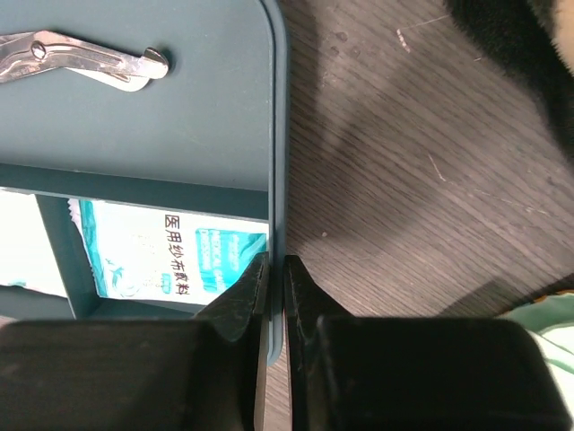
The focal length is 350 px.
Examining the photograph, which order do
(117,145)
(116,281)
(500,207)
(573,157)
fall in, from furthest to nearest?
(116,281) → (117,145) → (500,207) → (573,157)

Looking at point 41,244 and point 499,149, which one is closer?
point 499,149

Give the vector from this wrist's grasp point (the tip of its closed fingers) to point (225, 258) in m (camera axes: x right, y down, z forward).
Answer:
(-0.024, 0.000, 0.014)

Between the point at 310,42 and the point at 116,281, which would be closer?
the point at 310,42

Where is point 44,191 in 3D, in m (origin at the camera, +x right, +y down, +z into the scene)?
(-0.104, -0.012, 0.153)

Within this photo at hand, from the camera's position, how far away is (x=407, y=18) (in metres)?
0.114

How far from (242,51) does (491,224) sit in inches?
4.59

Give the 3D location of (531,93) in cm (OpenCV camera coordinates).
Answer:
(8.1, -4.1, 11.3)

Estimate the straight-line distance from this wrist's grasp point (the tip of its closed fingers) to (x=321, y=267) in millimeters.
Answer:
27

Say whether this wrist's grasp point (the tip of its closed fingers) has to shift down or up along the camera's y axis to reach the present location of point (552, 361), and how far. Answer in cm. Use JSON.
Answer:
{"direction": "down", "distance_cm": 4.0}

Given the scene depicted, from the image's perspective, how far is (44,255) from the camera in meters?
0.184

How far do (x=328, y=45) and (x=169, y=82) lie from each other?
0.206ft

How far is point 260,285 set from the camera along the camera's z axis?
0.105 metres

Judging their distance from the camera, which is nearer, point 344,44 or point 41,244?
point 344,44

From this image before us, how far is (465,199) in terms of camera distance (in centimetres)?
13.6

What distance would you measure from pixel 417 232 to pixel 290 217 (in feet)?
0.178

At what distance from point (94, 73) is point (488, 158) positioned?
155mm

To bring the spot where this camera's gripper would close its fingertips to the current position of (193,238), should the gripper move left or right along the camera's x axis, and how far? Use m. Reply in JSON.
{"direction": "left", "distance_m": 0.039}

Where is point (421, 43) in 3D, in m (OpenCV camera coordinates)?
(0.046, -0.059, 0.116)

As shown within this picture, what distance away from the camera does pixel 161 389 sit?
3.1 centimetres

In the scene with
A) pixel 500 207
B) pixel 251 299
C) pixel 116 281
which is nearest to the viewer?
pixel 251 299

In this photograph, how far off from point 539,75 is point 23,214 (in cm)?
22.0

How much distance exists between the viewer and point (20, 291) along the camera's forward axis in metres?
0.203

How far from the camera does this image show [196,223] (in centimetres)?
15.8

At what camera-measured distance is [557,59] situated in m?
0.101

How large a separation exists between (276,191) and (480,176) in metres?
0.077

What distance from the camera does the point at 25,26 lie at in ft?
0.446
